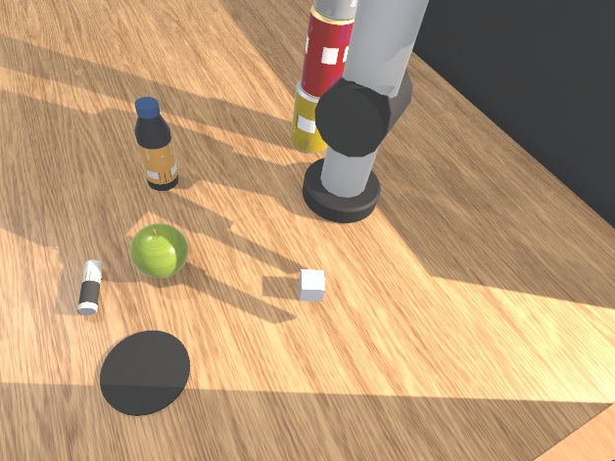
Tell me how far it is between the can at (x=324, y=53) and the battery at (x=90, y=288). roughly 44.8 cm
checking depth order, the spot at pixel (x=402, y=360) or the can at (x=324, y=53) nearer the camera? the spot at pixel (x=402, y=360)
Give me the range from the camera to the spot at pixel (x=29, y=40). roughly 83.8 cm
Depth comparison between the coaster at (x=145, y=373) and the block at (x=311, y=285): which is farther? the block
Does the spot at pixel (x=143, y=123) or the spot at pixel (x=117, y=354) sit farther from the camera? the spot at pixel (x=143, y=123)
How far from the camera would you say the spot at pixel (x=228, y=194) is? roughly 64.4 cm
